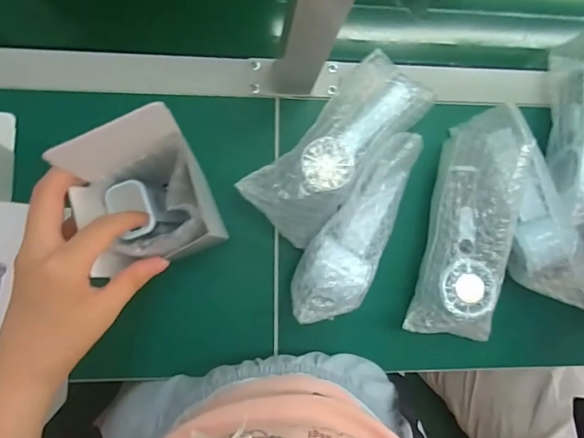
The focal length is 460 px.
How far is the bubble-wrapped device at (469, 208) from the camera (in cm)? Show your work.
Edge pixels: (500, 104), (448, 333)
Actual size ≈ 23.5 cm
Size in pixels = √((500 − 448)² + (333 − 104)²) = 235 px
Distance = focal length × actual size / size in pixels = 460 × 23.5 / 235 = 46.0 cm
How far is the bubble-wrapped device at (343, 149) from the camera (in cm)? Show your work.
Edge pixels: (405, 76), (267, 219)
Actual size ≈ 20.2 cm
Size in pixels = √((405 − 267)² + (219 − 76)²) = 199 px
Distance = focal length × actual size / size in pixels = 460 × 20.2 / 199 = 46.7 cm
